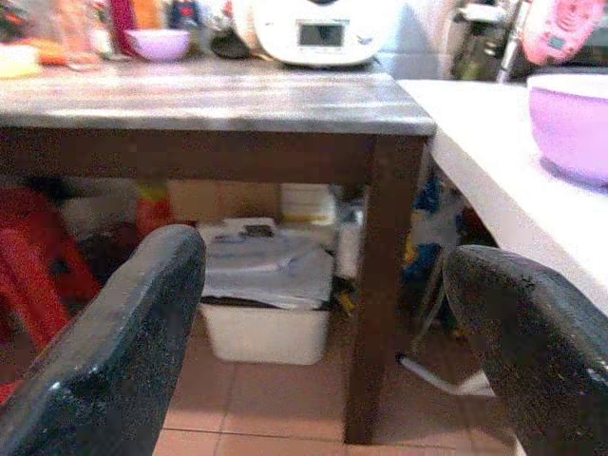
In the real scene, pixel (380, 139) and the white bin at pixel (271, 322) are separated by 59 centimetres, point to point.
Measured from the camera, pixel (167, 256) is 8 centimetres away.
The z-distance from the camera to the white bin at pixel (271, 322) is 92 centimetres.
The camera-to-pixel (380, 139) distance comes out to 46 centimetres.
